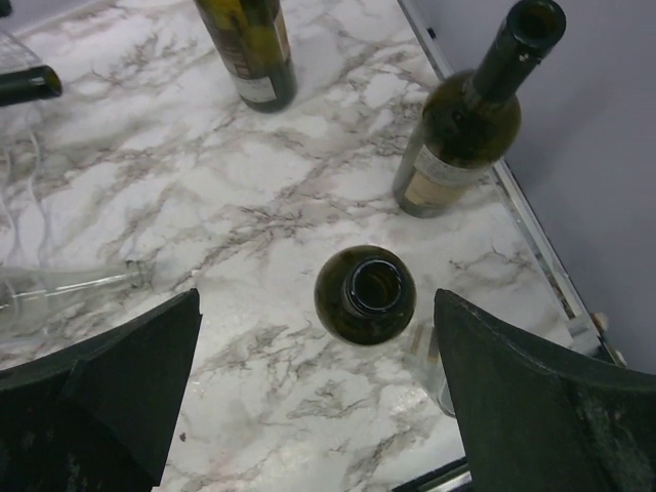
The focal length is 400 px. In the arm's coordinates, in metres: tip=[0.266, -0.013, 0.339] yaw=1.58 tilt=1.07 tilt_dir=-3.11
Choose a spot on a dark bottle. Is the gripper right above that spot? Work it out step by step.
Dark bottle: at (37, 82)
Going straight down, the gripper lands at: (334, 314)
Error right in the picture ≈ -0.272 m
Error up in the picture ≈ 0.217 m
Picture right, in the arm's axes = (cos(yaw), sin(yaw)) = (cos(1.58), sin(1.58)) = (-0.009, 1.000)
Picture up, in the arm's axes = (-sin(yaw), cos(yaw)) = (-1.000, -0.009)
Move = error right × picture right + error up × picture up = -0.272 × (-0.009, 1.000) + 0.217 × (-1.000, -0.009) = (-0.215, -0.274) m
Target = tip + move = (0.266, -0.013) + (-0.215, -0.274) = (0.051, -0.287) m
Distance to move = √((-0.215)² + (-0.274)²) = 0.348 m
Lined up (within 0.02 m)? 0.348 ≥ 0.02, so no
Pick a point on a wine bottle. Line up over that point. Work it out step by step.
Wine bottle: at (467, 127)
Going straight down, the gripper lands at: (334, 314)
Error right in the picture ≈ 0.097 m
Error up in the picture ≈ 0.127 m
Picture right, in the arm's axes = (cos(yaw), sin(yaw)) = (cos(1.58), sin(1.58)) = (-0.009, 1.000)
Picture up, in the arm's axes = (-sin(yaw), cos(yaw)) = (-1.000, -0.009)
Move = error right × picture right + error up × picture up = 0.097 × (-0.009, 1.000) + 0.127 × (-1.000, -0.009) = (-0.128, 0.096) m
Target = tip + move = (0.266, -0.013) + (-0.128, 0.096) = (0.138, 0.083) m
Distance to move = √((-0.128)² + 0.096²) = 0.160 m
Lined up already (within 0.02 m)? 0.160 ≥ 0.02, so no
